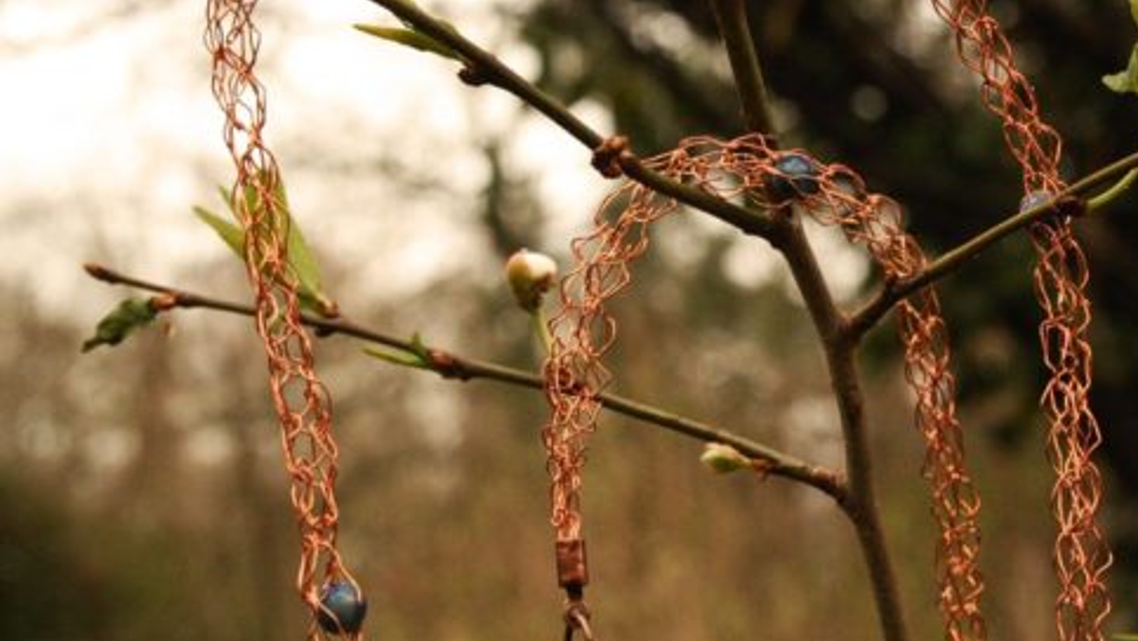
The distance from the camera to the thin twig near <507, 378> comes out to 0.399 m.
